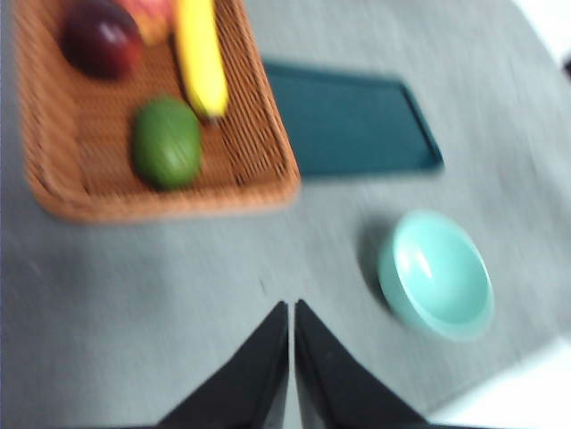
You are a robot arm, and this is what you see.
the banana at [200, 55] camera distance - 37.7 centimetres
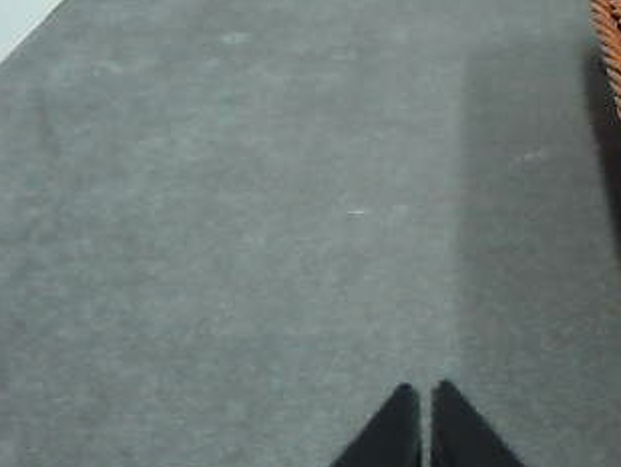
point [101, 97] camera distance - 49.4 centimetres
